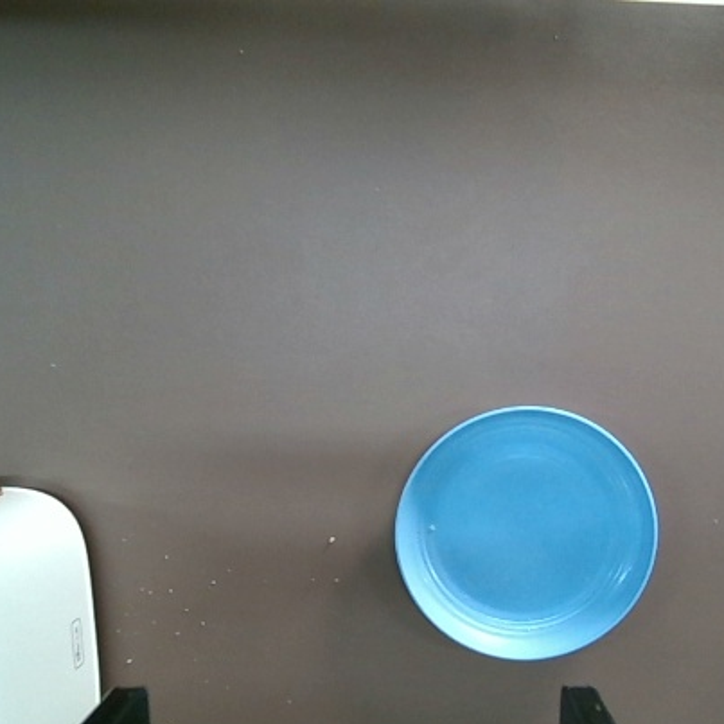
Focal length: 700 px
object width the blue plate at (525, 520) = 0.197 m
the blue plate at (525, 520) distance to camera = 0.543 m
